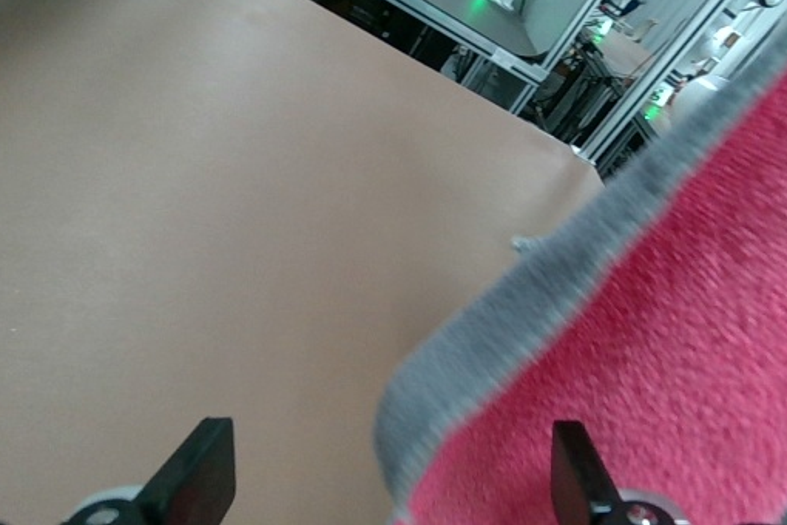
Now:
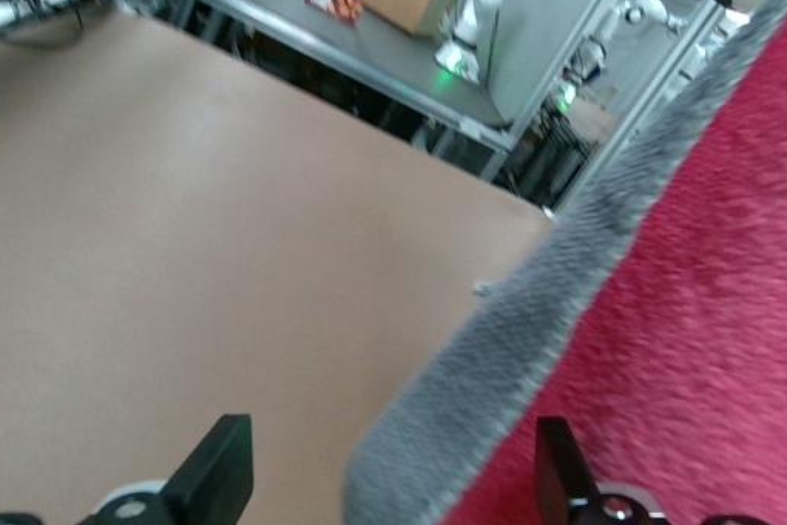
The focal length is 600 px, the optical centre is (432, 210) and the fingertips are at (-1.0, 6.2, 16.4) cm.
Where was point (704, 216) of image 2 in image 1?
[738, 193]
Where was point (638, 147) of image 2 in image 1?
[683, 121]
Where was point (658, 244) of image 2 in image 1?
[693, 218]
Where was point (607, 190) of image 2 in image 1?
[651, 159]
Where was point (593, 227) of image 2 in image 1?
[635, 189]
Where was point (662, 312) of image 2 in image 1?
[688, 276]
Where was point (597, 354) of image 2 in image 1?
[623, 313]
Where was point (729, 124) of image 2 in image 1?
[771, 110]
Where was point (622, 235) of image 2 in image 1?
[658, 194]
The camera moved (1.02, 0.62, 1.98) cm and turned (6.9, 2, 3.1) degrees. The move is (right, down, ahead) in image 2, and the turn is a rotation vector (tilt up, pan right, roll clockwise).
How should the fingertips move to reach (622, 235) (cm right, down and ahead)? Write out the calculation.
Match in image 1: (658, 194)
Lens distortion: small
Without the rotation = (658, 194) rotated by (-6.9, -2, -3.1) degrees = (636, 255)
Disparity in y = 255 − 235 = 20 px
Pixels from centre = 255 − 210 = 45 px
Depth = (focal length × move down − pixels from centre × move ahead) ÷ disparity = (600 × 0.62 − 45 × 1.98) ÷ 20 = (372 − 89.1) ÷ 20 = 282.9 ÷ 20 = 14.1 cm
Right of the camera = (x − centre x) × depth ÷ focal length = (622 − 432) × 14.1 ÷ 600 = 4.5 cm
Down from the camera = (y − centre y) × depth ÷ focal length = (235 − 210) × 14.1 ÷ 600 = 0.6 cm
Offset = (right, down, depth) − fingertips = (4.5, 0.6, 14.1) − (-1.0, 6.2, 16.4) = (5.5, -5.6, -2.3) cm
Would the fingertips close on that exact spot? no
